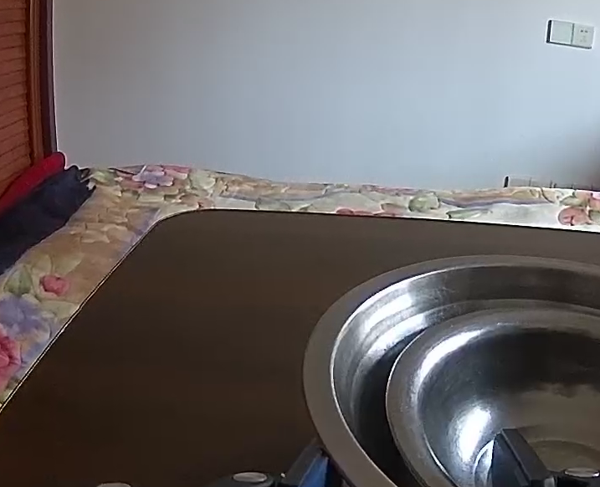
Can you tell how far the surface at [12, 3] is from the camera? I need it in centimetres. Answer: 108.0
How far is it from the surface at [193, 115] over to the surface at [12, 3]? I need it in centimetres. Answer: 116.0
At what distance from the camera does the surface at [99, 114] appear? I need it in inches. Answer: 88.4
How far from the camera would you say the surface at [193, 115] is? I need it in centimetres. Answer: 222.4
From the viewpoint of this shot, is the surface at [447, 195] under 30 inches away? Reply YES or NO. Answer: NO
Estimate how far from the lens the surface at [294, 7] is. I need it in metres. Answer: 2.066
